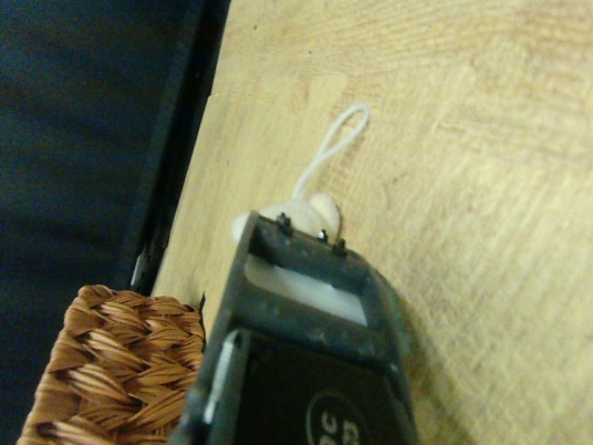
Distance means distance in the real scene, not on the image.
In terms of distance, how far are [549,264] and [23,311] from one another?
542mm

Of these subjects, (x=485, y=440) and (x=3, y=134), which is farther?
(x=3, y=134)

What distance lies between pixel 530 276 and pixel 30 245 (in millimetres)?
511

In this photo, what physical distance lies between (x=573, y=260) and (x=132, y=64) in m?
0.49

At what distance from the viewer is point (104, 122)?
0.43 m

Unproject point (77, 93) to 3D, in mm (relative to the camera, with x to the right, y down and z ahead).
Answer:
(-266, -156, 410)

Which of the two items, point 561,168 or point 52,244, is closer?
point 561,168

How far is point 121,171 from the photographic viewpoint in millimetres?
445

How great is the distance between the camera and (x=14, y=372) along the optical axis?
433 mm

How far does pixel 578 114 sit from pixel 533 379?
4.6cm

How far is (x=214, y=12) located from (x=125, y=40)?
0.398 ft

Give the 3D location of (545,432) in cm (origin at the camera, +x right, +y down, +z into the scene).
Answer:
(3.8, 3.2, 5.6)

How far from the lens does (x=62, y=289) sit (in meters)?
0.44

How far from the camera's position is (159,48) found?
17.29 inches

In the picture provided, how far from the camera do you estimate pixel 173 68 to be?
0.45 meters

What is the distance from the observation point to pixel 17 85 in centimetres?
38.3

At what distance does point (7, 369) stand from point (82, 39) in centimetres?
41.8

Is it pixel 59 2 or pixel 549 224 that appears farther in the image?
pixel 59 2

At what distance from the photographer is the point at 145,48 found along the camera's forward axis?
43.2 centimetres

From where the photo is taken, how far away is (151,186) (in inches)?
18.12

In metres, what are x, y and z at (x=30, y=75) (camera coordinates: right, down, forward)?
(-0.307, -0.168, 0.387)
